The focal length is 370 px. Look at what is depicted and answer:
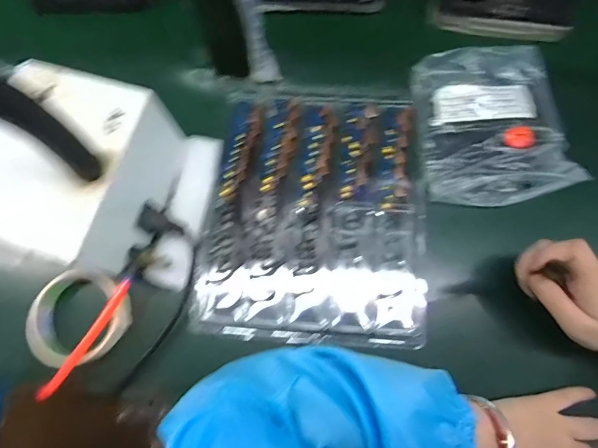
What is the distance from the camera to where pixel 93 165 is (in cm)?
29.2

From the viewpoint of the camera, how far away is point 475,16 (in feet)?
1.422

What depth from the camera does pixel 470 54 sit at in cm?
40.1

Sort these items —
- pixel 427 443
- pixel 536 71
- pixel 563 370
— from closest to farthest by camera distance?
pixel 427 443
pixel 563 370
pixel 536 71

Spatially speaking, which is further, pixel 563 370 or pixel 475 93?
pixel 475 93

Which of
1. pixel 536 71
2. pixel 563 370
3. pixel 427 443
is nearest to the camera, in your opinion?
pixel 427 443

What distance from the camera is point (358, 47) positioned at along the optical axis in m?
0.521

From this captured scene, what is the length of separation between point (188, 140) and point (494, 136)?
1.061ft

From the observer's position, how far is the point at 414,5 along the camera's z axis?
0.454 metres

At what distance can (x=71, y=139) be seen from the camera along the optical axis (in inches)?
10.56

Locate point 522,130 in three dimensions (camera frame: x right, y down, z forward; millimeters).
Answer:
(232, -97, 384)

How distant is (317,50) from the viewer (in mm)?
548

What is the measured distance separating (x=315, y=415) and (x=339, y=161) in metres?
0.245

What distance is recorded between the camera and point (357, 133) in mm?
405

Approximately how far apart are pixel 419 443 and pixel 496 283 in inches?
6.83

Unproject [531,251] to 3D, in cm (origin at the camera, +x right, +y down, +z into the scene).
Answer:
(19.5, 2.3, 31.1)

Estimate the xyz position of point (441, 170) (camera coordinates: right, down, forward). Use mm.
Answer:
(148, -56, 386)

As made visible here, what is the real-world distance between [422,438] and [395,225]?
192mm

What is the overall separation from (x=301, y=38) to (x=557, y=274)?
44.9 cm

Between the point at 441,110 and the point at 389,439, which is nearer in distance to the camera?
the point at 389,439

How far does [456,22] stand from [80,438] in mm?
834

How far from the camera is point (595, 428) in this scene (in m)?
0.309
